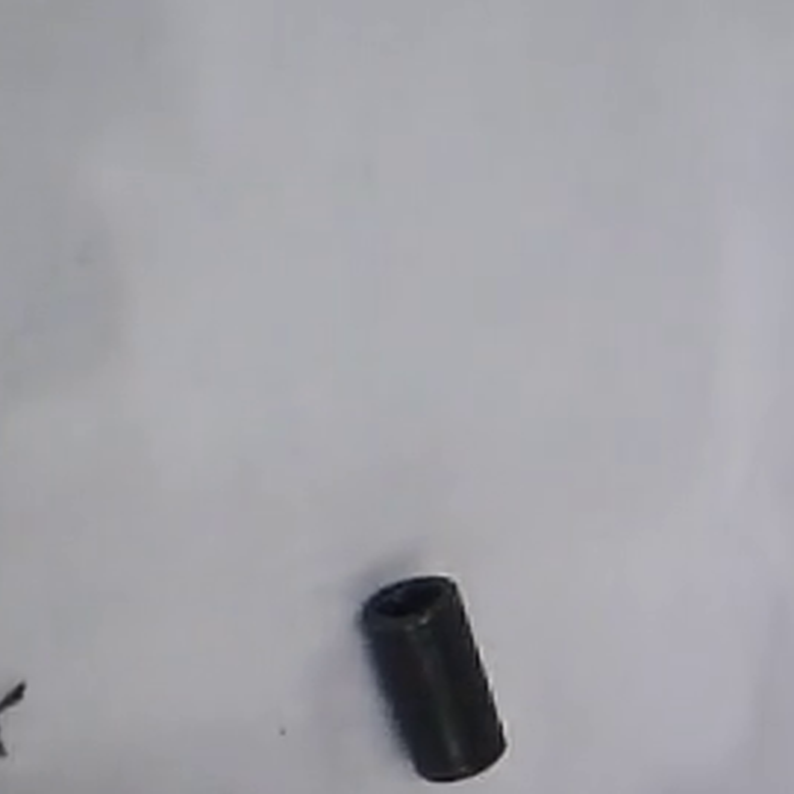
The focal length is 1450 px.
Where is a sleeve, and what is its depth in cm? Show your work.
Pixel: (436, 677)
Edge pixels: (398, 580), (464, 778)
Apparent size = sqrt((464 - 398)**2 + (778 - 580)**2) = 209 px
True size ~ 3.6 cm
Depth = focal length * true size / apparent size = 1450 * 3.6 / 209 = 25.0 cm
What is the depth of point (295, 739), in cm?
23.5
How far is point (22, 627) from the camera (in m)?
0.195
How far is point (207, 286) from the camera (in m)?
0.215
